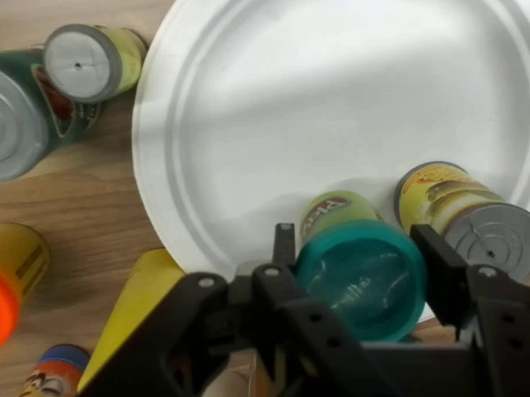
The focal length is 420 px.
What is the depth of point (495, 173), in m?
0.229
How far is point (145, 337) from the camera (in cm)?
9.6
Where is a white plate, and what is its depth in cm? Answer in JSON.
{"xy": [322, 84], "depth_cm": 21.2}
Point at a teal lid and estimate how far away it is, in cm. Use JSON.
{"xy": [360, 269], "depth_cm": 15.0}
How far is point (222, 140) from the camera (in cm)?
21.9
